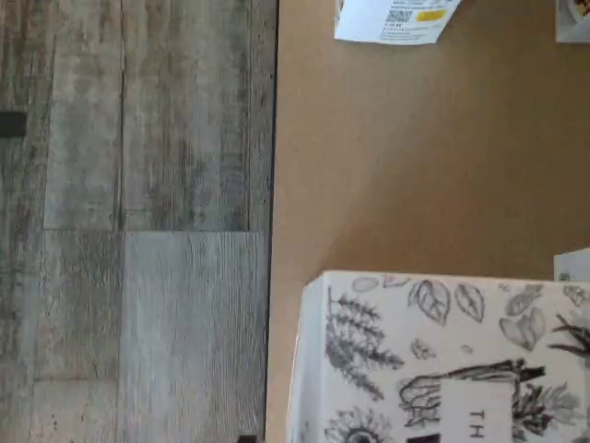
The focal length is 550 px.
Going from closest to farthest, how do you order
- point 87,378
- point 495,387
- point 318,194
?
point 495,387 < point 318,194 < point 87,378

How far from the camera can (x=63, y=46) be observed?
38.4 cm

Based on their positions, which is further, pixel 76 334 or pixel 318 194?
pixel 76 334

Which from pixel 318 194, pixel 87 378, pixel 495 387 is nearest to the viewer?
pixel 495 387

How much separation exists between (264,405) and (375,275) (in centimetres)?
26.6

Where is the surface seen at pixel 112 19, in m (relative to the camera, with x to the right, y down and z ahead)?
(-0.132, -0.146, 0.388)

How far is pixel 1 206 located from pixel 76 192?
1.95 inches

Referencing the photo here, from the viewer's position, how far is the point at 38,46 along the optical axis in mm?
383

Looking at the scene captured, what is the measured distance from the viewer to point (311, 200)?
304mm

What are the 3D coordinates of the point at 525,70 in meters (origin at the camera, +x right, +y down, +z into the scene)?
(0.126, -0.091, 0.317)

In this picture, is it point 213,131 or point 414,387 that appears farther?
point 213,131

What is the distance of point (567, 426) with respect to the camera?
11.3cm

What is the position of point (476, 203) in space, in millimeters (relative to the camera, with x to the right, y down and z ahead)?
(95, -15, 306)

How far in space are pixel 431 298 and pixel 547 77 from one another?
24.9cm

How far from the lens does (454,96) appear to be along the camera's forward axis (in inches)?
12.32

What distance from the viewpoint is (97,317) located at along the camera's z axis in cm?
36.3

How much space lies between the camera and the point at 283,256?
0.986 feet

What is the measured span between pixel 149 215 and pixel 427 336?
0.29 m

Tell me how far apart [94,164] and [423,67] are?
22.2cm

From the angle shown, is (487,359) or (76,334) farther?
(76,334)

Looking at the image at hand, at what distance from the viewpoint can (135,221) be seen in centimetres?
37.1

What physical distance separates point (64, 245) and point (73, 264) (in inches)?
0.56

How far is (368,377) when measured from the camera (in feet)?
0.38
